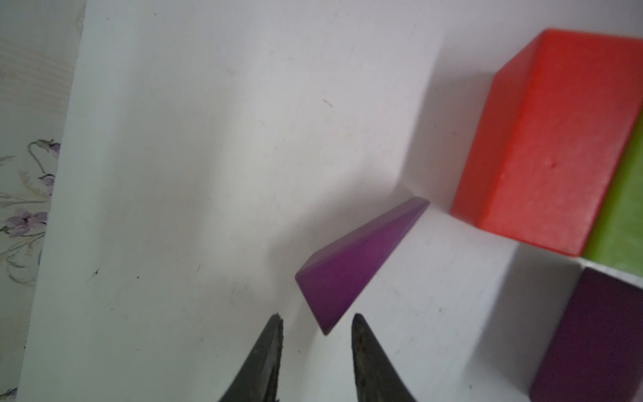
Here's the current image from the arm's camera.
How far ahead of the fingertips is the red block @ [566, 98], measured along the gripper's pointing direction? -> The red block @ [566, 98]: 0.9cm.
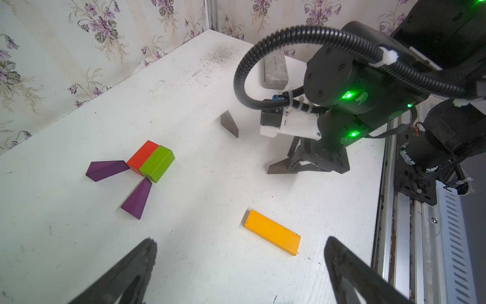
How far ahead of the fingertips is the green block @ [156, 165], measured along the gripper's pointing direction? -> The green block @ [156, 165]: 21.2cm.
